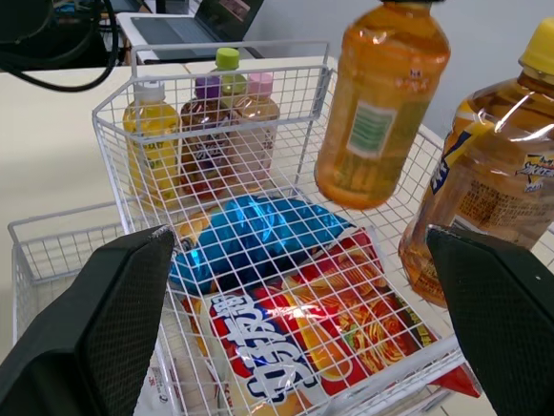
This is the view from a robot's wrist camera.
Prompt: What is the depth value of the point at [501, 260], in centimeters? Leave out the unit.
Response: 7

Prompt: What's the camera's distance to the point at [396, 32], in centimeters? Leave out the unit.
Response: 20

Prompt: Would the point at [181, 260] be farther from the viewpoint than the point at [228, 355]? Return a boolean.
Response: True

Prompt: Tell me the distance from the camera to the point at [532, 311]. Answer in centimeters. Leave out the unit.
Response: 6

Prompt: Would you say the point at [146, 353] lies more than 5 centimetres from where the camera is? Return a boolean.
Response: True

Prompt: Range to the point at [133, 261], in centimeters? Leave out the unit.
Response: 7

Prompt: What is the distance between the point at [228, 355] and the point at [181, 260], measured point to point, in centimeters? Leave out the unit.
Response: 9

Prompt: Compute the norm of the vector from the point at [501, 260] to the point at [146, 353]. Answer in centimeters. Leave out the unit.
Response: 8

